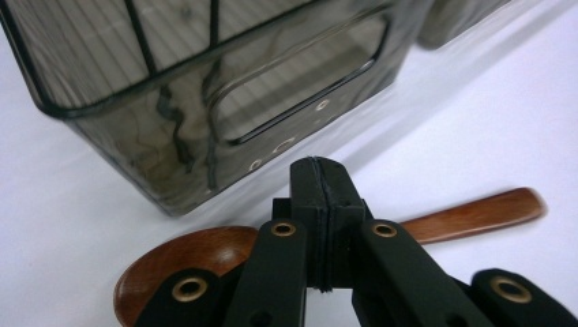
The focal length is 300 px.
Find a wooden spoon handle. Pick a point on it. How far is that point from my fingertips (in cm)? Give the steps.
Where the fingertips would meet: at (315, 180), depth ≈ 11.2 cm
Wooden spoon handle: at (514, 207), depth ≈ 13.5 cm
Ahead = object depth − fingertip depth = 13.5 − 11.2 = 2.3 cm
Right of the fingertips ≈ 9.4 cm
Down from the fingertips ≈ 1.4 cm
Distance = √(ahead² + right² + down²) = √(2.3² + 9.4² + 1.4²) = 9.8 cm
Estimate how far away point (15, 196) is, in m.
0.141
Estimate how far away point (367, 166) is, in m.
0.150
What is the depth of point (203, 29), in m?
0.195
